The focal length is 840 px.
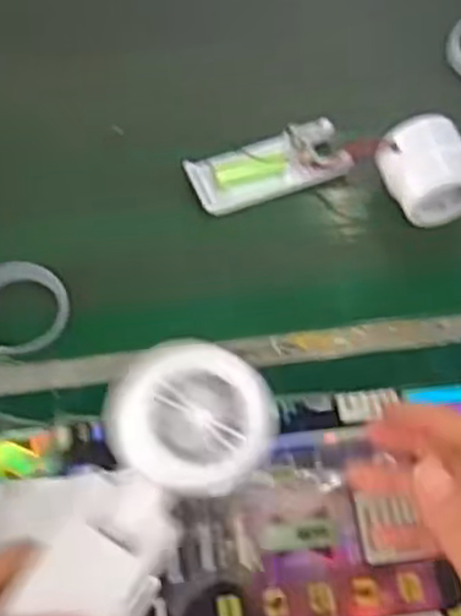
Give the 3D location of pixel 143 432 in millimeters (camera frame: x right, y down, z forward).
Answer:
(-33, 48, 323)

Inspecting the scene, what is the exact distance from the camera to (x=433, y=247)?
58.3cm

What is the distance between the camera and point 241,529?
44.9cm

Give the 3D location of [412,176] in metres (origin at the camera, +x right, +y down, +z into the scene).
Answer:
(0.114, -0.081, 0.526)

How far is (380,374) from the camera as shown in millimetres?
500

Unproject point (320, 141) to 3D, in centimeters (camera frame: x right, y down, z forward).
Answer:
(6.3, -11.4, 58.3)

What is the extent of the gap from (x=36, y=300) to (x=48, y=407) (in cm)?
7.7

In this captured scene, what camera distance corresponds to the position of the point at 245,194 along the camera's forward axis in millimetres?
563

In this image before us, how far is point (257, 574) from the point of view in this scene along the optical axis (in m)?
0.437

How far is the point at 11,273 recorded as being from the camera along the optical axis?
0.519 metres

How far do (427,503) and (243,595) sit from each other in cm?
14.8

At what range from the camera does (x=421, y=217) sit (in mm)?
541

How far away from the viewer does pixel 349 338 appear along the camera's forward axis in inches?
20.09

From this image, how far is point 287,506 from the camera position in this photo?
45.4 centimetres
